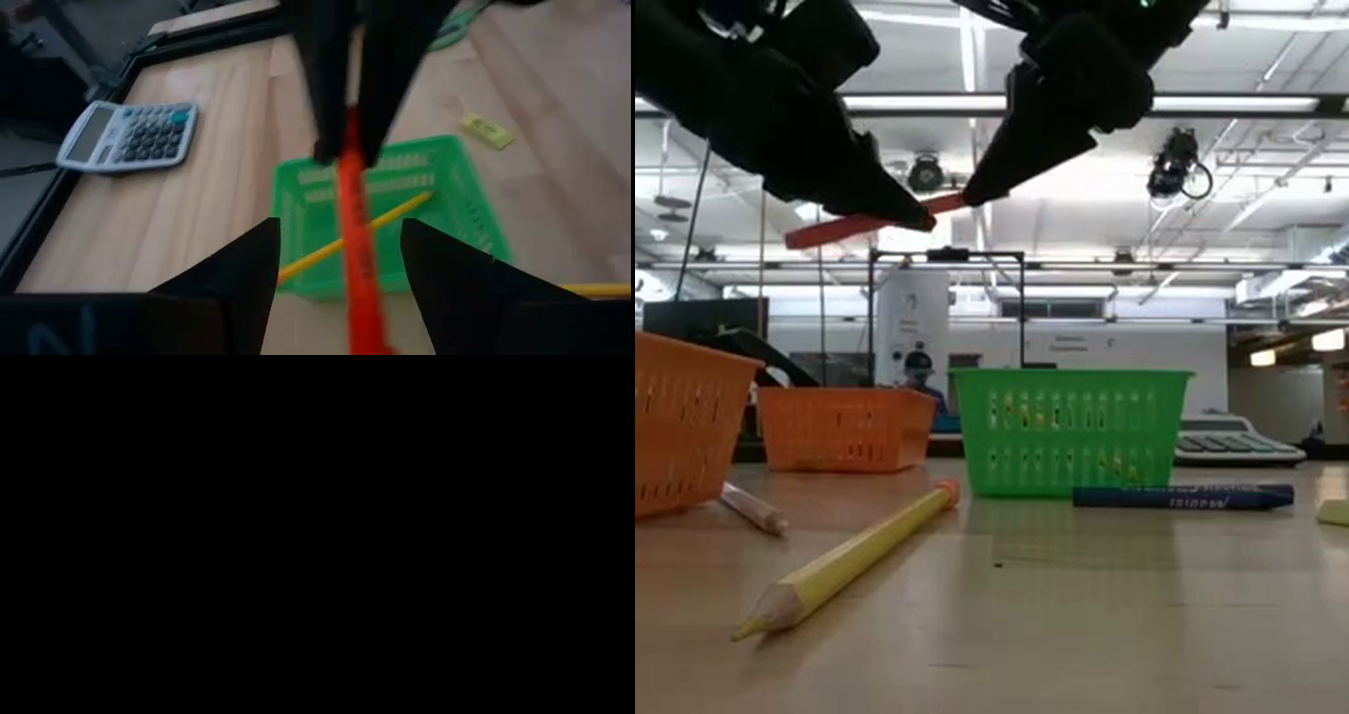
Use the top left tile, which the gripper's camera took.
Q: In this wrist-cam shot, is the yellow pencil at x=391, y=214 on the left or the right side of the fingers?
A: right
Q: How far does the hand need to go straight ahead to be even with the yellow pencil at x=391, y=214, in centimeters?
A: 14.1
